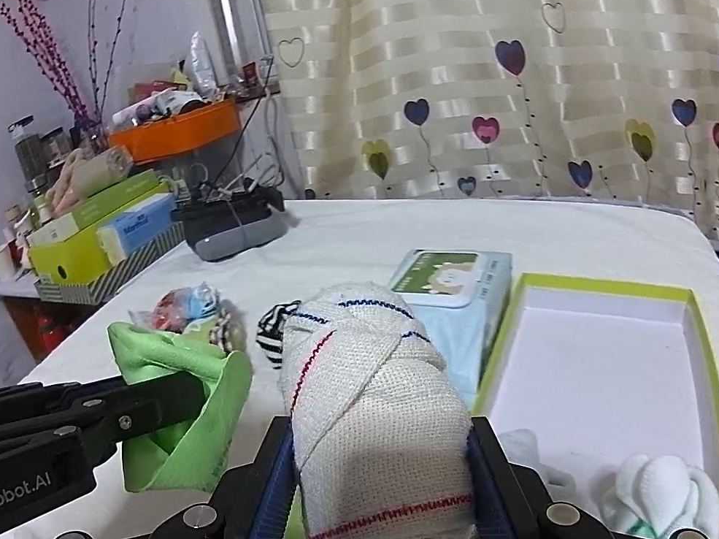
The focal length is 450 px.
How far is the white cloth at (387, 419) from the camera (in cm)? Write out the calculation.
Actual span: about 4.2 cm
Endpoints: (293, 435), (464, 407)
Apparent span = sqrt((464 - 293)^2 + (435 - 407)^2) = 173 px
Depth = focal length * actual span / apparent span = 450 * 4.2 / 173 = 10.9 cm
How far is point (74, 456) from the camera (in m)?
0.097
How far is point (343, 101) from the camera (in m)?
0.720
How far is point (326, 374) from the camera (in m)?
0.106
